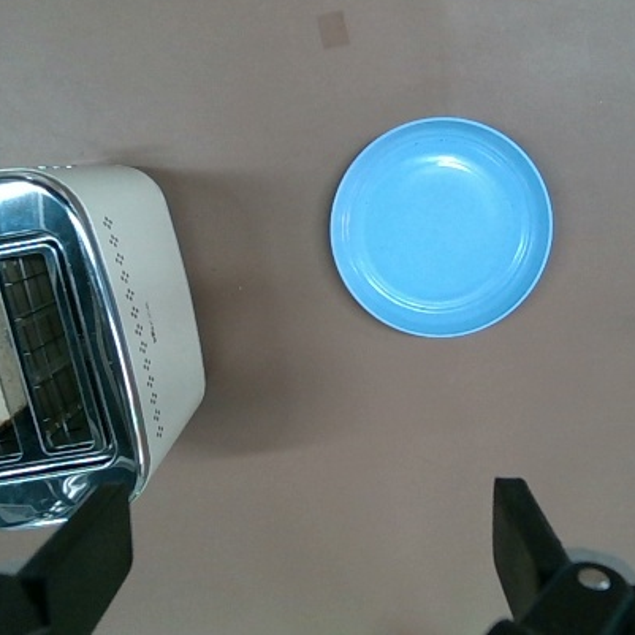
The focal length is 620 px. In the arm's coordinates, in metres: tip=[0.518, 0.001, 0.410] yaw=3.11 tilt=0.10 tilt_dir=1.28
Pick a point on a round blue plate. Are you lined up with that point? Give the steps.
Round blue plate: at (442, 224)
Going straight down, the gripper lands at: (355, 247)
Error right in the image ≈ 0.080 m
Error up in the image ≈ 0.020 m
Image right, in the arm's axes = (cos(yaw), sin(yaw)) = (cos(3.11), sin(3.11)) = (-1.000, 0.032)
Image up, in the arm's axes = (-sin(yaw), cos(yaw)) = (-0.032, -1.000)
Move = error right × image right + error up × image up = 0.080 × (-1.000, 0.032) + 0.020 × (-0.032, -1.000) = (-0.081, -0.017) m
Target = tip + move = (0.518, 0.001) + (-0.081, -0.017) = (0.437, -0.016) m
Length of the move = √((-0.081)² + (-0.017)²) = 0.083 m
Lined up (within 0.02 m)? 0.083 ≥ 0.02, so no
